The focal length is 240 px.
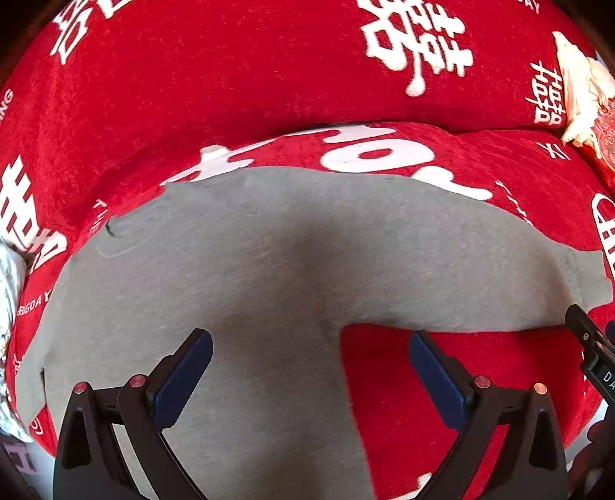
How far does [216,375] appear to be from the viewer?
143 millimetres

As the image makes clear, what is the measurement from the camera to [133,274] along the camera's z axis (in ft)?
0.658

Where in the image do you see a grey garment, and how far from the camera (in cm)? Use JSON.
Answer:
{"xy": [269, 262], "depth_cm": 18.2}

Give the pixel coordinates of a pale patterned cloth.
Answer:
(8,292)

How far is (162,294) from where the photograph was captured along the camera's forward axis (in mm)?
183

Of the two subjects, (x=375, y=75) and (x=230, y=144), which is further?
(x=230, y=144)

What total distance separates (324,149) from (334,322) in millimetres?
213

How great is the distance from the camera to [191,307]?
172mm

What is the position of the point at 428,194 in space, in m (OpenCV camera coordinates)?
(0.110, -0.063, 0.194)

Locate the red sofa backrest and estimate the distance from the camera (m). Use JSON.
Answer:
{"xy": [231, 77], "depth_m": 0.194}

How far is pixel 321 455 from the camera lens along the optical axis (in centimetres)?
11.3

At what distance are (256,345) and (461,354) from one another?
145mm

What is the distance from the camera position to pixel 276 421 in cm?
12.7

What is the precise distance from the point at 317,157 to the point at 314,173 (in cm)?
4.8

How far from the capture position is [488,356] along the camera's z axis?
130 mm

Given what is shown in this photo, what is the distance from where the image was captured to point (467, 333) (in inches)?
5.53

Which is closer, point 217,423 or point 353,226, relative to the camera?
point 217,423

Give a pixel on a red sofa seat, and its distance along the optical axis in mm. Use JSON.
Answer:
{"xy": [391, 378], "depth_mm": 134}

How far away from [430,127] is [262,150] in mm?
256

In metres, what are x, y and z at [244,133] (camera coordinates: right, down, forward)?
(-0.087, -0.171, 0.276)

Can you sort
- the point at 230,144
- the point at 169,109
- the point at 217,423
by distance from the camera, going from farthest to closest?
the point at 230,144
the point at 169,109
the point at 217,423
